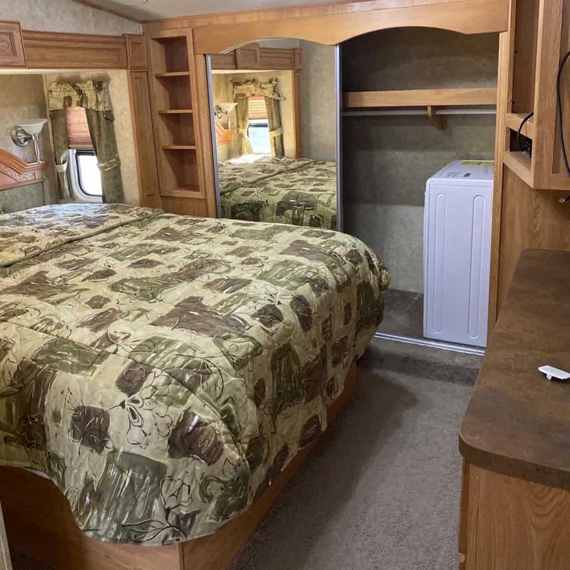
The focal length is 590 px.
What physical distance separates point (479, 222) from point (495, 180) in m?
0.31

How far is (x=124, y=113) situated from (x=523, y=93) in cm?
254

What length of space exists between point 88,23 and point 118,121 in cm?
63

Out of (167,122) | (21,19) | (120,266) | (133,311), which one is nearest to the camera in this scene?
(133,311)

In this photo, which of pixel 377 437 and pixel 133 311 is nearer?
pixel 133 311

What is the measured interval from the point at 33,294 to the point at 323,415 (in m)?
1.24

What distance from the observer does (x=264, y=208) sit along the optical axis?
3.87 meters

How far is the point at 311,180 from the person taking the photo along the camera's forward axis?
3.64m

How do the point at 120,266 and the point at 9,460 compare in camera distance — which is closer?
the point at 9,460

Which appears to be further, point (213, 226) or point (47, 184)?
point (47, 184)

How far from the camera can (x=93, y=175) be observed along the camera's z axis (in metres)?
4.14

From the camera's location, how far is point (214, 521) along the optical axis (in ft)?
5.42

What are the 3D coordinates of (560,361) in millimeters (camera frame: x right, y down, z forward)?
(677, 188, 1446)

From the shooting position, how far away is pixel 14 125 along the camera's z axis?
392 cm

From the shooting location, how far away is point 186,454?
1613mm

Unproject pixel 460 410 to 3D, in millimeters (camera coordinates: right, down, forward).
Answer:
(882, 633, 2961)

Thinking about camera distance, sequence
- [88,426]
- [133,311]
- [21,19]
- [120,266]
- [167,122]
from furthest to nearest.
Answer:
[167,122] > [21,19] > [120,266] > [133,311] > [88,426]

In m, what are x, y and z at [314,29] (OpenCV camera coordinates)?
(0.16, -1.41, 3.24)

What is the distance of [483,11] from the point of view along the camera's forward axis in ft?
9.18

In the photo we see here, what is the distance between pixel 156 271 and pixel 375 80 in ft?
7.27

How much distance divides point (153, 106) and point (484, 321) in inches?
100

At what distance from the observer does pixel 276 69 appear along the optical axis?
11.6ft

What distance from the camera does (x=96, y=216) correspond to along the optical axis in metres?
3.58
